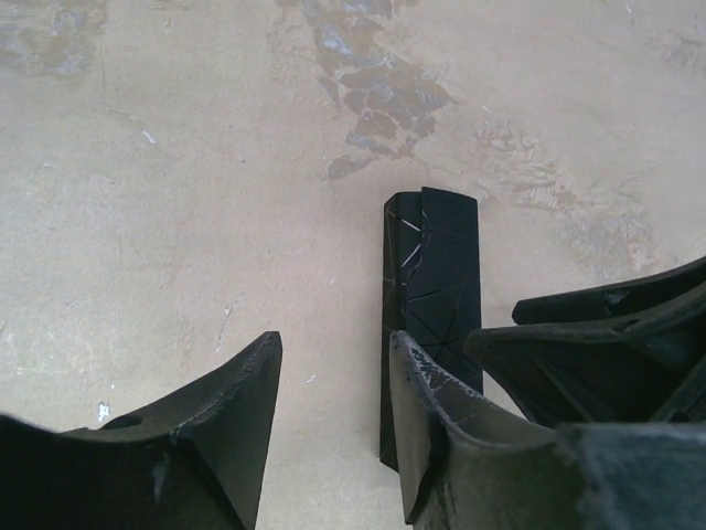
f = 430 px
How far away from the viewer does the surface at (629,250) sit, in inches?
Approximately 13.6 in.
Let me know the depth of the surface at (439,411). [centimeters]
It's about 8.0 cm away.
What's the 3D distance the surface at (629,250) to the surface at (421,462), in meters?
Close to 0.336 m.
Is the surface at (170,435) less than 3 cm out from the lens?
Nope.
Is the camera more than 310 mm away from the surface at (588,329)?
Nope.
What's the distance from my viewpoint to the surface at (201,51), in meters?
I'd estimate 0.263 m.
